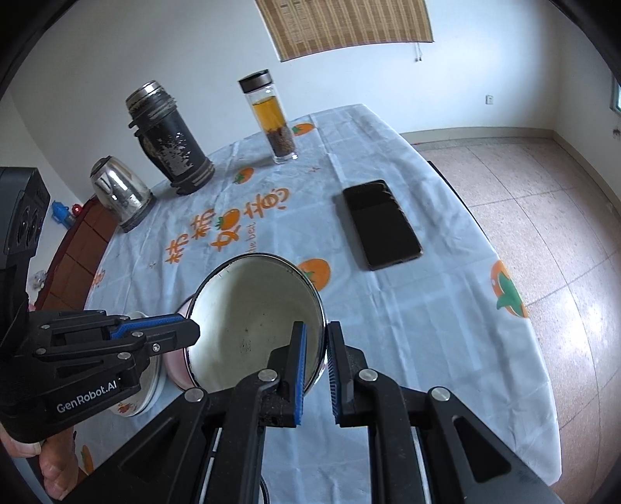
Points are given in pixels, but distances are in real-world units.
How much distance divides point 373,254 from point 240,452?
27.9 cm

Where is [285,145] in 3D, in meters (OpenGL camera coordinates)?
(-0.060, 0.268, -0.474)

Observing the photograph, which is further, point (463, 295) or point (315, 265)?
point (315, 265)

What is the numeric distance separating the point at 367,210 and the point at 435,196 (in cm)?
11.5

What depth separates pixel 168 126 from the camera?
0.415 m

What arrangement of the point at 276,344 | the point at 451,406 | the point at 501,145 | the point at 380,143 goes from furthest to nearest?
the point at 501,145
the point at 380,143
the point at 276,344
the point at 451,406

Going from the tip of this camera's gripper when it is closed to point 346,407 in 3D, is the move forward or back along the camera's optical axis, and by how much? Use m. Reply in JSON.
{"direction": "back", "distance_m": 0.061}

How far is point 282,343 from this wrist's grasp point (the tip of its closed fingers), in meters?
0.044

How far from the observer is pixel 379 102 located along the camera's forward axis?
1.498 m

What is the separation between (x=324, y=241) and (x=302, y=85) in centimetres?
164.6

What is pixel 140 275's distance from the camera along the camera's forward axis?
1.426 feet

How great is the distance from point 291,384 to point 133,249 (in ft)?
2.152

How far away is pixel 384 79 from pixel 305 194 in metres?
1.681

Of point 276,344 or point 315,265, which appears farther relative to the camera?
point 315,265

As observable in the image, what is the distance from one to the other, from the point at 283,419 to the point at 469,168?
2.060 m

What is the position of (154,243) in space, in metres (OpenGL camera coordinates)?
(-0.388, 0.057, -0.487)

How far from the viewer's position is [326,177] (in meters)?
0.424

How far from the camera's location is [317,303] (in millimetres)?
130

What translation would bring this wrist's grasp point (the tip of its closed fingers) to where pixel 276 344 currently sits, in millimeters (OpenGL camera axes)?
(-28, -20, -35)

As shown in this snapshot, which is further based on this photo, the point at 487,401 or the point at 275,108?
the point at 275,108

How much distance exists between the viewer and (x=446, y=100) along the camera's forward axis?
1.425 meters

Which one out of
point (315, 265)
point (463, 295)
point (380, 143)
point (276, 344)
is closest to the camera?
point (276, 344)

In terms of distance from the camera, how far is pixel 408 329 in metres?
0.240

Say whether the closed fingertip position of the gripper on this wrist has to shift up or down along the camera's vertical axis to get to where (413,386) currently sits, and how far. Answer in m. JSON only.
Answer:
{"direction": "down", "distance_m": 0.085}

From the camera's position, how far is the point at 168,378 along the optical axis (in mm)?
276

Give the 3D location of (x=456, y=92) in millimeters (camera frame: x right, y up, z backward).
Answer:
(1231, 1493, -1349)

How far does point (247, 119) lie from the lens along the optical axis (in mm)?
1538
